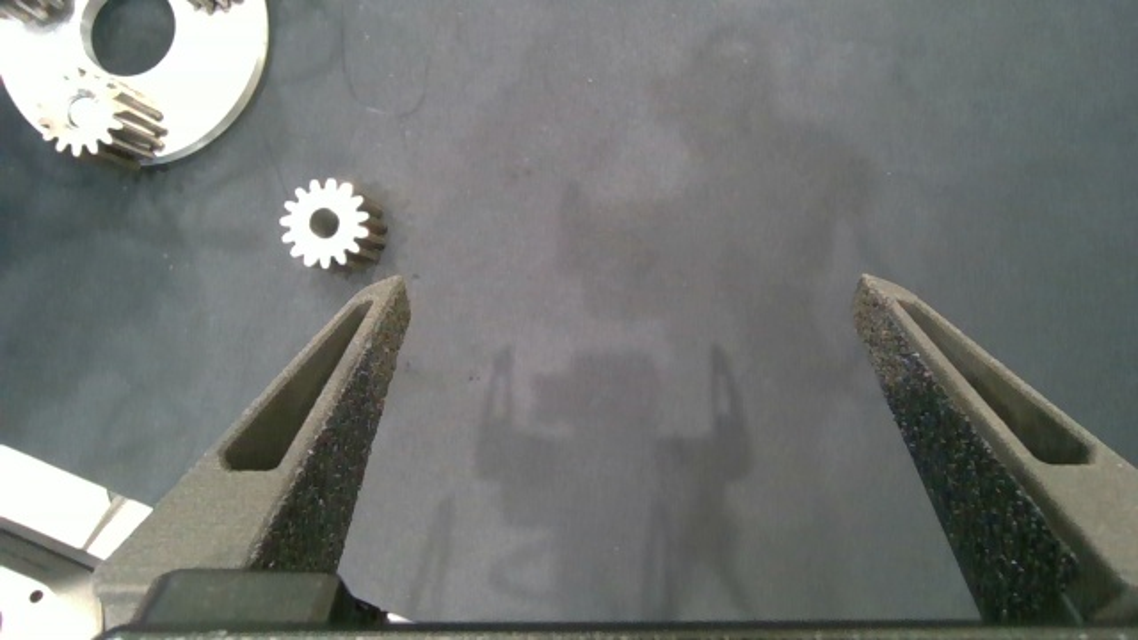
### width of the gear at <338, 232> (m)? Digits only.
0.045

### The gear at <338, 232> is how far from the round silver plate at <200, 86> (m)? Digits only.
0.118

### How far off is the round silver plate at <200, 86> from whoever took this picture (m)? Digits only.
0.294

